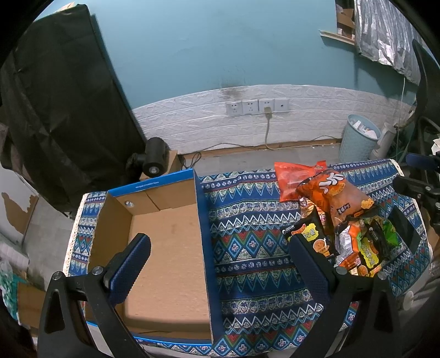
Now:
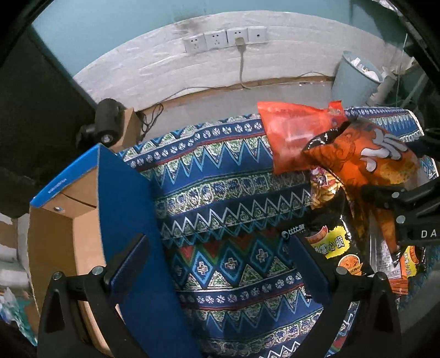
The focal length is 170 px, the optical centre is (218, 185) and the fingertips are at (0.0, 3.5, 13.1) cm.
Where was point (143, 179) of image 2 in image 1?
[204, 197]
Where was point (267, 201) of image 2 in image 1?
[275, 216]
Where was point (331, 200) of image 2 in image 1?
[310, 214]
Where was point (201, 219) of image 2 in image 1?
[238, 220]
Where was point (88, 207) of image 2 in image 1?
[155, 208]
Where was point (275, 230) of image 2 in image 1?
[278, 230]
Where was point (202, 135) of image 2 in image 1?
[242, 177]
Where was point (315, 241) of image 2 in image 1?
[299, 232]
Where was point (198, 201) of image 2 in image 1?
[237, 211]
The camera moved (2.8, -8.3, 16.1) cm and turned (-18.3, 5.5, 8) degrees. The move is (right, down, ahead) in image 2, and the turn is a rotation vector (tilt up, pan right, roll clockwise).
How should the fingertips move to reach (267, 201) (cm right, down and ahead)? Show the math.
Match in image 1: (275, 216)
Lens distortion: small
Corrected for the turn = (275, 216) rotated by (18.3, -5.5, -8) degrees = (257, 154)
Parallax in y = 154 - 201 = -47 px
Pixels from centre = 154 - 185 = -31 px
Depth = (focal length * move down - pixels from centre * move ahead) / parallax = (170 * (-8.3) - (-31) * 16.1) / (-47) = (-1411 - (-499.1)) / (-47) = -911.9 / (-47) = 19.4 cm
Right of the camera ≈ 5.8 cm
Down from the camera ≈ 1.9 cm
Offset = (right, down, depth) - fingertips = (5.8, 1.9, 19.4) - (0.0, 3.5, 13.1) = (5.8, -1.6, 6.3) cm
Between the fingers? no
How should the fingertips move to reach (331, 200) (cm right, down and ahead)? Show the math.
Match in image 1: (310, 214)
Lens distortion: significant, but it mostly cancels in the depth
Corrected for the turn = (310, 214) rotated by (18.3, -5.5, -8) degrees = (290, 148)
Parallax in y = 148 - 200 = -52 px
Pixels from centre = 148 - 185 = -37 px
Depth = (focal length * move down - pixels from centre * move ahead) / parallax = (170 * (-8.3) - (-37) * 16.1) / (-52) = (-1411 - (-595.7)) / (-52) = -815.3 / (-52) = 15.7 cm
Right of the camera ≈ 12.5 cm
Down from the camera ≈ 1.7 cm
Offset = (right, down, depth) - fingertips = (12.5, 1.7, 15.7) - (0.0, 3.5, 13.1) = (12.5, -1.8, 2.6) cm
Between the fingers? no
